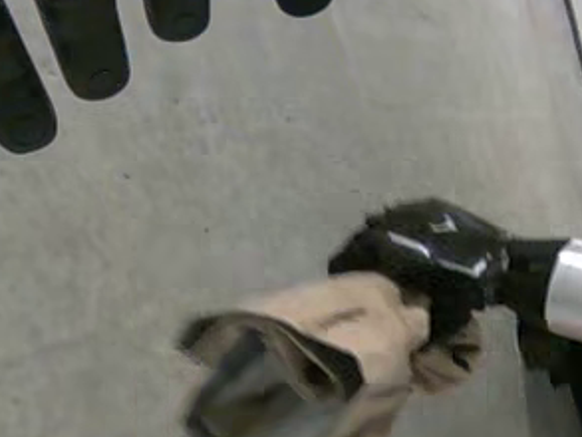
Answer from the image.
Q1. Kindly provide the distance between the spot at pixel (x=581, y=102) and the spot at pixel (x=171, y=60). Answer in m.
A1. About 1.94 meters.

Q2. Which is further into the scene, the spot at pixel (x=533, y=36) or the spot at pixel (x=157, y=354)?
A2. The spot at pixel (x=533, y=36).

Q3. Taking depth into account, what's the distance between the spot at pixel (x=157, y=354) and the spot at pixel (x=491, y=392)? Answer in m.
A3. About 0.89 meters.

